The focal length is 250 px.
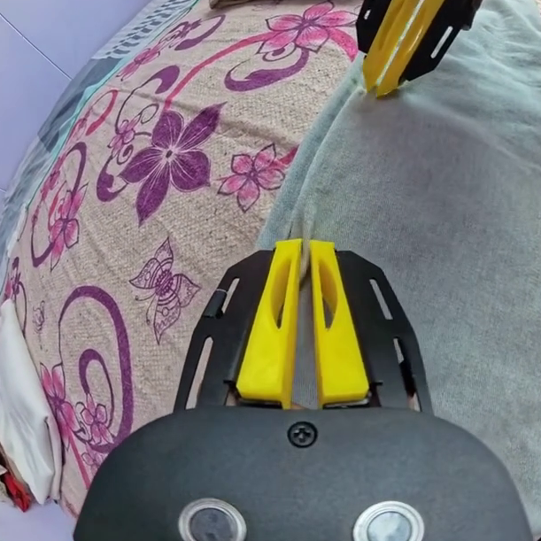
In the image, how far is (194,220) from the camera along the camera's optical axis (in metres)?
0.307

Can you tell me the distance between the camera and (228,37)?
1.267 feet

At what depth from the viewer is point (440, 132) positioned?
0.188 m

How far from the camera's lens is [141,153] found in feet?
1.245

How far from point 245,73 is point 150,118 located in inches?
7.92

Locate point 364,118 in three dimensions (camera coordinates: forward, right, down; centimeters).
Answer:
(22.2, 9.8, -16.4)

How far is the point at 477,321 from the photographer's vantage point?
0.511ft

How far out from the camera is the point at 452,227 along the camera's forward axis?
0.574ft

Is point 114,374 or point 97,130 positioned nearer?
point 114,374

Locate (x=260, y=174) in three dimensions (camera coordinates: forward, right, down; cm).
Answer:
(28.0, -1.4, -11.2)

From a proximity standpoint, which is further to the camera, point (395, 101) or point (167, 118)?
point (167, 118)

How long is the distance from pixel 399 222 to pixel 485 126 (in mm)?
161

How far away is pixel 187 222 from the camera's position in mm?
312

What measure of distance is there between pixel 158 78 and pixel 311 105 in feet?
1.370

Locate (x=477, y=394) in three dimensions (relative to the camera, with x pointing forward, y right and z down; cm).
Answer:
(14.4, 16.2, 10.8)

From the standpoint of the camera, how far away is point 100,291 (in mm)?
358

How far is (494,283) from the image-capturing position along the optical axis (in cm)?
15.4

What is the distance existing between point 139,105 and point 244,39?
0.859ft

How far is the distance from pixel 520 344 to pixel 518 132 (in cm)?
22.7

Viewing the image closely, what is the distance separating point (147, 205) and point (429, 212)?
0.369 meters

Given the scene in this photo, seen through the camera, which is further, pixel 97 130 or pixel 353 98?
pixel 97 130

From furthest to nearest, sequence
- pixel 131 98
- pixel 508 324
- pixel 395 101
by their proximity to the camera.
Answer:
pixel 131 98 > pixel 395 101 > pixel 508 324

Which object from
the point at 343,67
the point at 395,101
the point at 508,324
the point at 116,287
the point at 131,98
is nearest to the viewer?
the point at 508,324
